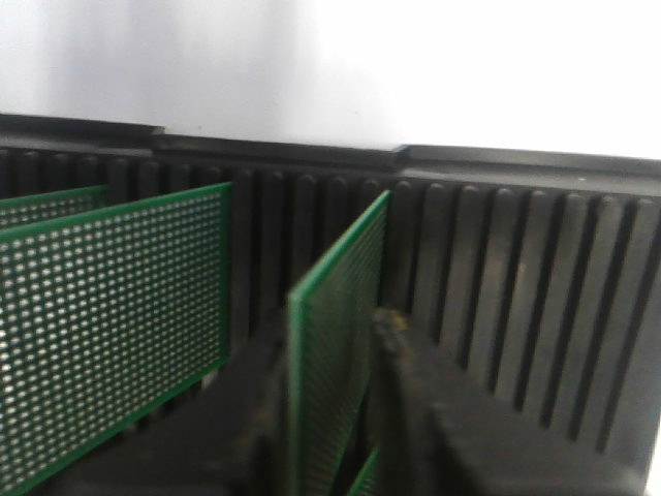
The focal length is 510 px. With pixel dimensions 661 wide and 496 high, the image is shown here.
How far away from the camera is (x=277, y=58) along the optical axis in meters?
0.172

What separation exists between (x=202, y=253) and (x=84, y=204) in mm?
37

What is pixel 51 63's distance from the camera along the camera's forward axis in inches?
6.99

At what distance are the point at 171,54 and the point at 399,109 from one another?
79 millimetres

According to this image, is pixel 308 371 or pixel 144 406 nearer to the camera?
pixel 308 371

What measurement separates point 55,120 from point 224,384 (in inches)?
4.83

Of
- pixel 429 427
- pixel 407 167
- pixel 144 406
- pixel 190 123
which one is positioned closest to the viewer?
pixel 429 427

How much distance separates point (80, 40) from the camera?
175mm

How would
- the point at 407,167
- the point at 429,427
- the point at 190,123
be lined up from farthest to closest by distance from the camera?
the point at 190,123, the point at 407,167, the point at 429,427

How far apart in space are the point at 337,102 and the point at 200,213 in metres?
0.063

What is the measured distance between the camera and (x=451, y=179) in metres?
0.144

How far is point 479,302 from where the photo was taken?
15.1 centimetres

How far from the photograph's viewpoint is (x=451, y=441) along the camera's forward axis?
0.203 ft

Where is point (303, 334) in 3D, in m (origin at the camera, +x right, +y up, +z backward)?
(-0.004, -0.017, -0.080)

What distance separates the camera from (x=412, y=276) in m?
0.152

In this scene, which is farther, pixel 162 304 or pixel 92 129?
pixel 92 129

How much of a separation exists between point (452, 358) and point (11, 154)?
0.474 feet

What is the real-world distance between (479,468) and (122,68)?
17.0cm

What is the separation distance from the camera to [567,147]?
0.172m

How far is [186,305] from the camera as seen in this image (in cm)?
14.3

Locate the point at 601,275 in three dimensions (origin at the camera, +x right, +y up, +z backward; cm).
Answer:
(7.6, -1.4, -14.5)

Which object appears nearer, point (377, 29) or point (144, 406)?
point (144, 406)

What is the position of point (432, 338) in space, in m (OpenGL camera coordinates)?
(0.031, -0.034, -0.156)
